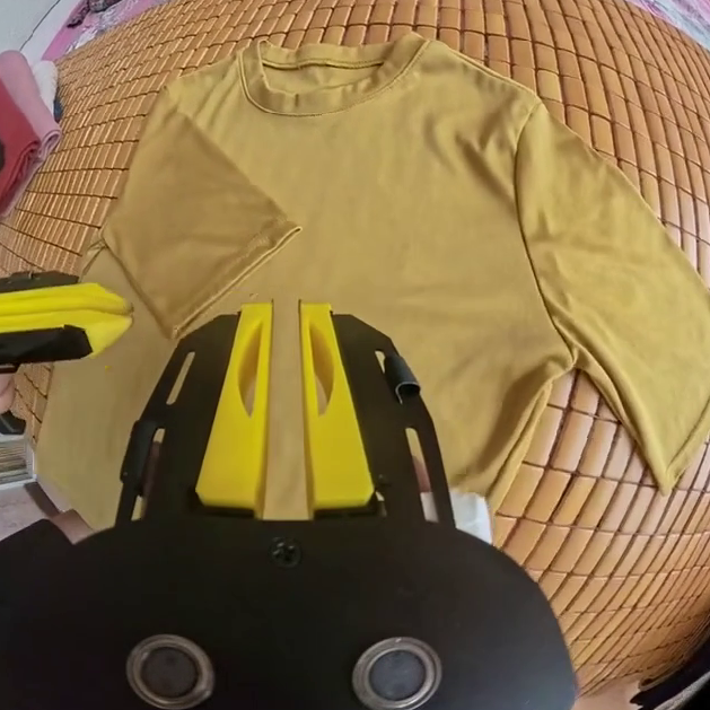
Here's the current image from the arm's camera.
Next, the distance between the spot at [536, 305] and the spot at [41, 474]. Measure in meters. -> 0.550 meters
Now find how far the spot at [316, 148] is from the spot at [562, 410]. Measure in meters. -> 0.241 meters
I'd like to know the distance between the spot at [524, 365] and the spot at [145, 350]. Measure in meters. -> 0.273 meters
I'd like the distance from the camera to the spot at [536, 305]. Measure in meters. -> 0.175 meters
